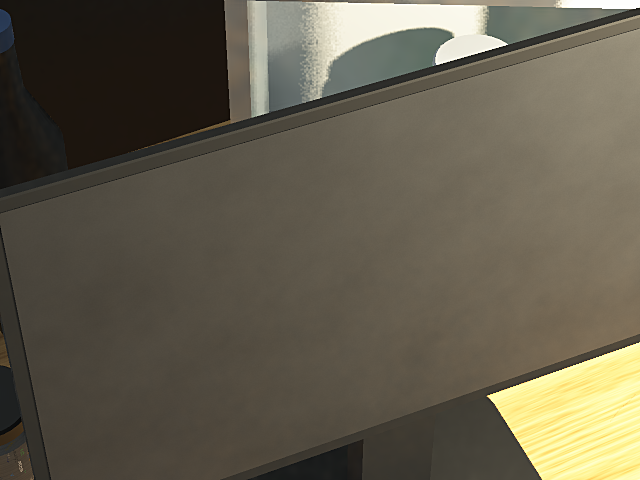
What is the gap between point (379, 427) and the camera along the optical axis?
3.632 ft

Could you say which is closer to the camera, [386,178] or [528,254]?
[386,178]

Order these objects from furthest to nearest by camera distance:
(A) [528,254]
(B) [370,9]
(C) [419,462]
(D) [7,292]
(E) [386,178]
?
(B) [370,9]
(C) [419,462]
(A) [528,254]
(E) [386,178]
(D) [7,292]

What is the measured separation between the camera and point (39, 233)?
2.800 feet

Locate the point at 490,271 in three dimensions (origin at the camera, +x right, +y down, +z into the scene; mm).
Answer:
(107, 20, 1036)

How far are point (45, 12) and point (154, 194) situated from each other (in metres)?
0.633

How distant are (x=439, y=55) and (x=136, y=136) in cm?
38.8

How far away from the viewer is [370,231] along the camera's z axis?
3.154ft

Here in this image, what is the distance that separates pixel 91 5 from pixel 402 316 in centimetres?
57.3

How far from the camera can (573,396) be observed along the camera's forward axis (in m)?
1.282

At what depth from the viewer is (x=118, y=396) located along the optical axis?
0.971 meters

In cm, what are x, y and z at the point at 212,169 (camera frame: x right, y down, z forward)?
(-5.7, -3.7, 87.3)

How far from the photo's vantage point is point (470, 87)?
2.989 ft

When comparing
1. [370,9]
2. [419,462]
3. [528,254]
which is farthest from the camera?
[370,9]

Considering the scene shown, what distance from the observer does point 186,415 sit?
1.011m

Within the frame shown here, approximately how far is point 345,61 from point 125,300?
574mm

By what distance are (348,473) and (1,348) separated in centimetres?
31.3

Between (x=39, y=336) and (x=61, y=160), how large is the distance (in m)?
0.321

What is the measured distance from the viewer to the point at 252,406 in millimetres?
1032

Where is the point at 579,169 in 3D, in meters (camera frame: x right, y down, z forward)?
(0.158, -0.043, 1.001)

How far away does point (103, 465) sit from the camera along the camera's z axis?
101.1 centimetres

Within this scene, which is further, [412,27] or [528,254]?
[412,27]
